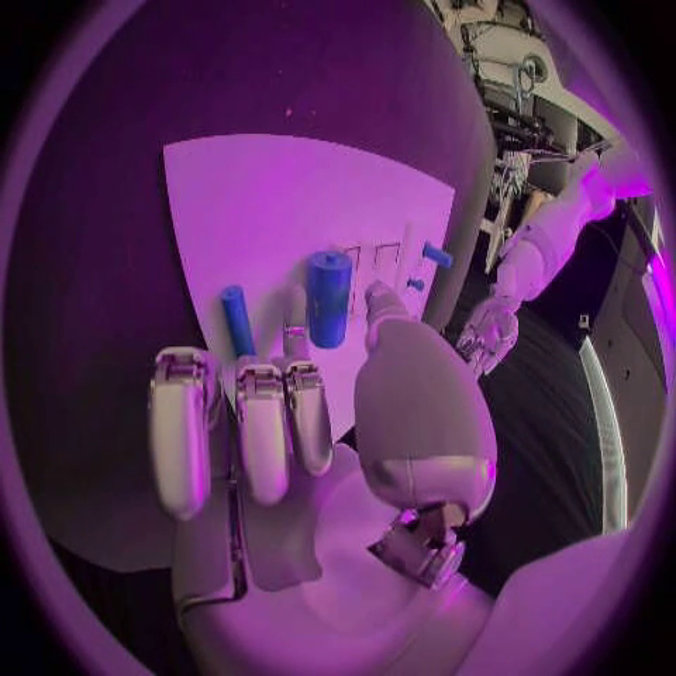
Q1. Depth estimate for the thick blue cylinder near 327,296, please. [inches]
A1. 5.3 in

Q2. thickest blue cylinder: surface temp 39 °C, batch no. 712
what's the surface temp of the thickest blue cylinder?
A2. 39 °C

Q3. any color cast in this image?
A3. Yes, there's a strong purple-magenta tint over most of the frame.

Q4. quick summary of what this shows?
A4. A fisheye wrist view of a robot hand reaching over blue cylinders on a pale sheet on a dark table, with another robot arm off to the right.

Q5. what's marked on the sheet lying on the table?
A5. dark rectangular outlines

